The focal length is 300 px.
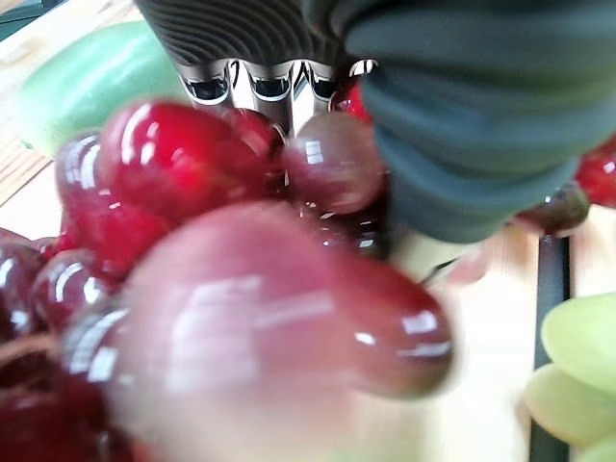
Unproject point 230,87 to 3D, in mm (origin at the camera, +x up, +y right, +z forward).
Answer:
(54, -28, 100)

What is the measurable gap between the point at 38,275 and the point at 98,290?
2.1cm

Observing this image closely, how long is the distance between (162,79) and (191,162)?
147mm

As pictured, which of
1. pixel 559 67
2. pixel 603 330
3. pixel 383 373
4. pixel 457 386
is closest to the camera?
pixel 559 67

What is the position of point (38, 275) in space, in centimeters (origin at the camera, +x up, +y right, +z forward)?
(-0.7, -7.0, 7.7)

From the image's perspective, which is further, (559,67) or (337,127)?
(337,127)

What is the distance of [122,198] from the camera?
72 mm

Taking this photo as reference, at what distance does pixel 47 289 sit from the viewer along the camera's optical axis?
0.238 ft

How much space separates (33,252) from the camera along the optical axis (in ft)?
0.276

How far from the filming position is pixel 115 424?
61 millimetres

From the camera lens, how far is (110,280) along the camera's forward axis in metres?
0.073

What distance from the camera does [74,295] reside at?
0.072 m

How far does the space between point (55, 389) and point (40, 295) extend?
2.6 centimetres

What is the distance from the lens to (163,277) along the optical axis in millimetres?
66

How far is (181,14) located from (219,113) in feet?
0.123

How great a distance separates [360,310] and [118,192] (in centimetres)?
6.3

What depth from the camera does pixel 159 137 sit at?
69mm

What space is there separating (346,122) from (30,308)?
0.095 m

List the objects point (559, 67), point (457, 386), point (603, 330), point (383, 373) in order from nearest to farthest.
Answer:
point (559, 67)
point (383, 373)
point (603, 330)
point (457, 386)

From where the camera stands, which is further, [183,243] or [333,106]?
[333,106]

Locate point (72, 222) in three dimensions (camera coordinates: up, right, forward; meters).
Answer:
(0.007, -0.062, 0.077)

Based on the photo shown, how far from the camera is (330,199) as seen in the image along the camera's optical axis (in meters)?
0.082

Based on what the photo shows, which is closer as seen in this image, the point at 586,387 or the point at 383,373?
the point at 383,373
